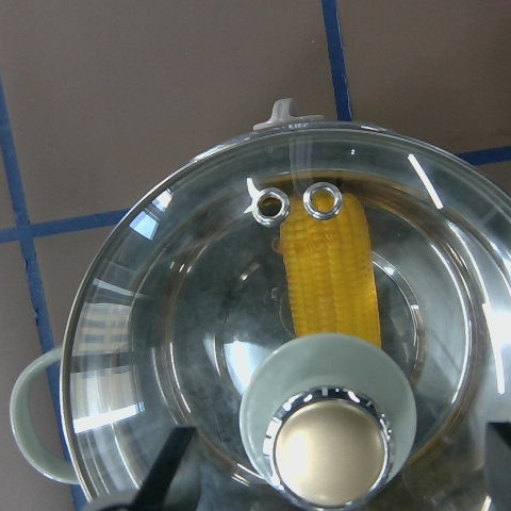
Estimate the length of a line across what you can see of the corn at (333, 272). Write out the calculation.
Physical size ≈ 4.6 cm
Opposite edges: (287, 279), (372, 268)
Size in the image = √((372 - 287)² + (279 - 268)²) = 86 px
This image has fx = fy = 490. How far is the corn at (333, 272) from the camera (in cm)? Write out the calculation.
Distance from the camera = focal length · physical size / size in the image = 490 · 4.6 / 86 = 26.2 cm
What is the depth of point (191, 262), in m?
0.26
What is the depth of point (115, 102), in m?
0.35
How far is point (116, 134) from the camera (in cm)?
34.8
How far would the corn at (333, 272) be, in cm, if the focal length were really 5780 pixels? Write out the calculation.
Distance from the camera = focal length · physical size / size in the image = 5780 · 4.6 / 86 = 309.2 cm
